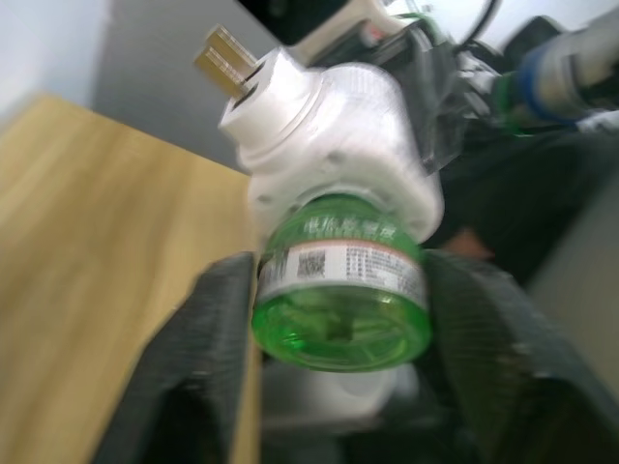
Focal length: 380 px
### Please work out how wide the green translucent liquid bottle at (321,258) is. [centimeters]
3.7

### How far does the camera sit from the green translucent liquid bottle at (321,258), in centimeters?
7.9

